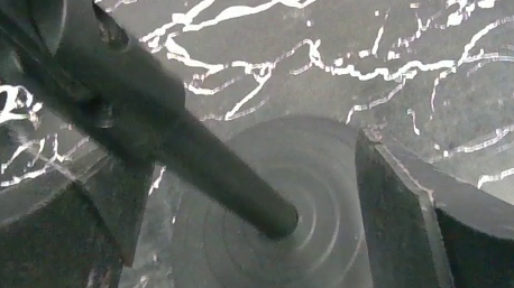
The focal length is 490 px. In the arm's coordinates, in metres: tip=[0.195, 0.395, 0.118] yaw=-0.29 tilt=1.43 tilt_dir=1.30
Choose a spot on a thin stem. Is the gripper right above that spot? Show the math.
Thin stem: at (194, 145)
Where the gripper would land: (285, 205)
Offset right in the image ≈ -0.014 m
Offset up in the image ≈ -0.007 m, ignoring height (the point only appears above the landing spot because of the viewpoint)
Image right, in the arm's axes = (cos(yaw), sin(yaw)) = (cos(-0.29), sin(-0.29)) = (0.958, -0.286)
Image up, in the arm's axes = (-sin(yaw), cos(yaw)) = (0.286, 0.958)
Move = offset right × image right + offset up × image up = -0.014 × (0.958, -0.286) + (-0.007) × (0.286, 0.958) = (-0.015, -0.003) m
Goal = tip + move = (0.195, 0.395) + (-0.015, -0.003) = (0.180, 0.392) m
Distance to move = √((-0.015)² + (-0.003)²) = 0.015 m
Lined up (within 0.02 m)? 0.015 < 0.02, so yes
